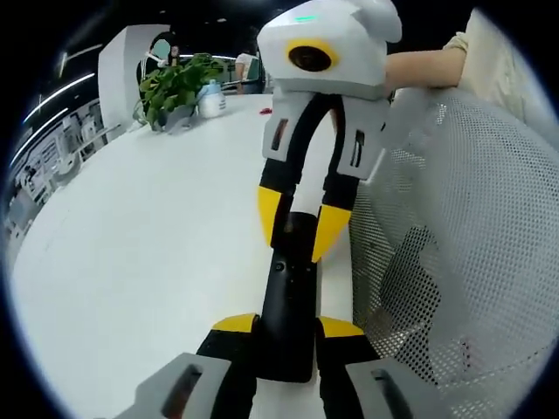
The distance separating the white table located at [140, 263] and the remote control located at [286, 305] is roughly 15.9 centimetres.
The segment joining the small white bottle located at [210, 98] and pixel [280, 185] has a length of 59.9 centimetres.
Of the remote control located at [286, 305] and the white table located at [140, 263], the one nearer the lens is the remote control.
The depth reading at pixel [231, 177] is 25.6 centimetres.
